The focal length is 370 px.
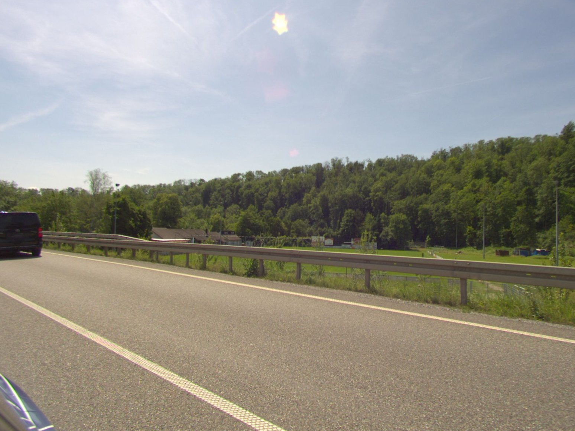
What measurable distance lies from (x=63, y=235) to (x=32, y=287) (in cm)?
1342

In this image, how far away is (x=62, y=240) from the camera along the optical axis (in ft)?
65.2

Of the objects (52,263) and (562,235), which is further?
(52,263)

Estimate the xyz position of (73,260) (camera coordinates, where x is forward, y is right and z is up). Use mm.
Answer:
(15310, -8476, -1726)

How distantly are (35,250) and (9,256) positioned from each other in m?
0.81

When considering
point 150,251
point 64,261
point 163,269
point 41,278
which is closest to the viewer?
point 41,278

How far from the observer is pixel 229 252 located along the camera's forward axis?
35.7 feet

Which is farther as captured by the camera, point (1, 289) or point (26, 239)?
point (26, 239)

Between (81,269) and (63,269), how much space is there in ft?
2.32

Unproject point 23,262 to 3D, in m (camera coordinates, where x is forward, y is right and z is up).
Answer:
(14.83, -10.07, -1.74)

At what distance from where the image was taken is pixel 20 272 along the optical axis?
38.3 ft

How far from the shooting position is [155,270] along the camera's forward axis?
11357mm

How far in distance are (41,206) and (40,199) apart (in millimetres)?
4147

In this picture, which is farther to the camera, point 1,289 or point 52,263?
point 52,263

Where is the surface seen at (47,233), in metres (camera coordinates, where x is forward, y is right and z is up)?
(15.36, -9.49, -0.70)

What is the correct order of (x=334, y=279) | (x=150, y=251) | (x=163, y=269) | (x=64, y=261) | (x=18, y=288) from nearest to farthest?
(x=18, y=288) < (x=163, y=269) < (x=150, y=251) < (x=64, y=261) < (x=334, y=279)

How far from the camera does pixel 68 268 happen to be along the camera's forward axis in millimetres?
12336

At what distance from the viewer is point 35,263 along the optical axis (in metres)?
14.3

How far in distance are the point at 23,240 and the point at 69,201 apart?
67.9 metres

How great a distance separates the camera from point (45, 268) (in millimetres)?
12595

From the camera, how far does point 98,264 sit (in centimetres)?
1375

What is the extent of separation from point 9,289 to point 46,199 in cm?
7598

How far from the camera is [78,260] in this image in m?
15.2
